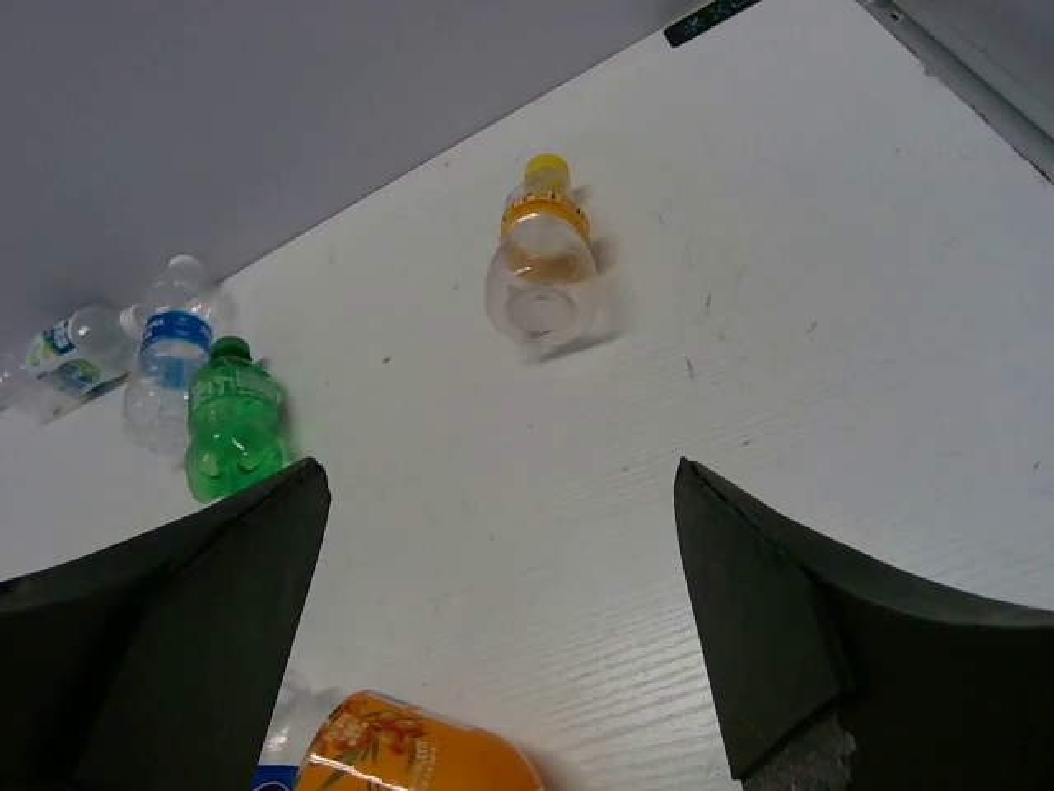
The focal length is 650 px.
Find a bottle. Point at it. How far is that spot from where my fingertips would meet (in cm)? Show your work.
Where the fingertips would meet: pixel (500, 477), depth ~ 14.9 cm
Bottle: pixel (544, 287), depth ~ 37.3 cm
Ahead = object depth - fingertip depth = 37.3 - 14.9 = 22.4 cm
Right of the fingertips ~ 1.6 cm
Down from the fingertips ~ -8.5 cm
Total distance = sqrt(ahead**2 + right**2 + down**2) = sqrt(22.4**2 + 1.6**2 + (-8.5)**2) = 24.0 cm
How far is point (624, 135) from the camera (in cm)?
47.4
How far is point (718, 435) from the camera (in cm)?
32.1
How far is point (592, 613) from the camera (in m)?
0.306
